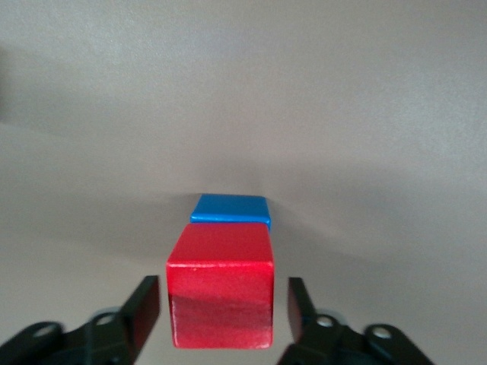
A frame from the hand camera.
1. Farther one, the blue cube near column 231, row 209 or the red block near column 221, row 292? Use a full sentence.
Of the blue cube near column 231, row 209 and the red block near column 221, row 292, the camera is farther from the blue cube.
